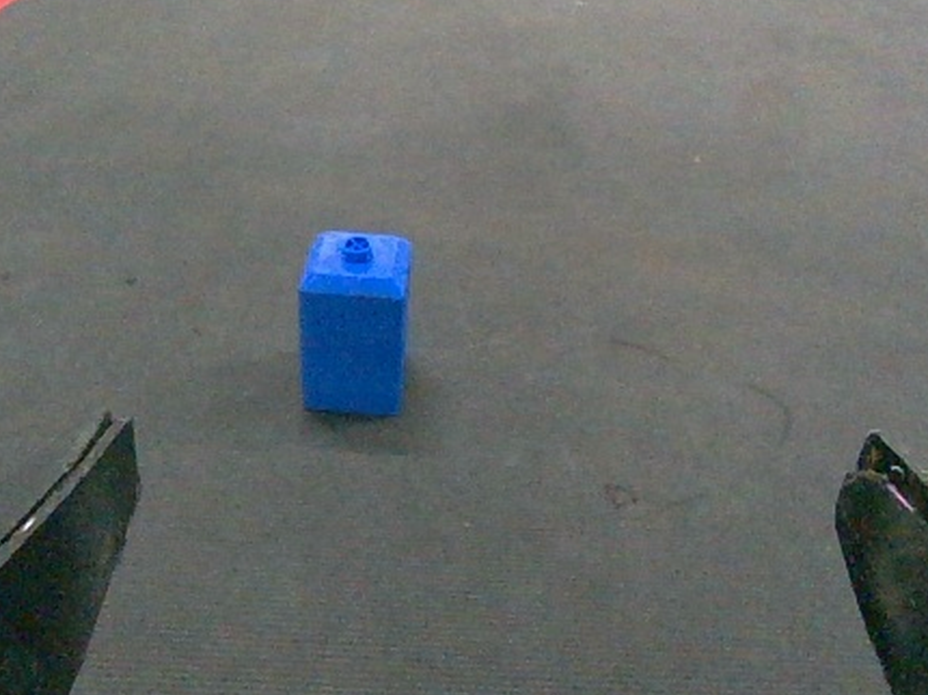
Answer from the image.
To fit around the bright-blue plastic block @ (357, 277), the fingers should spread 5 cm.
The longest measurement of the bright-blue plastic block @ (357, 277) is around 8 cm.
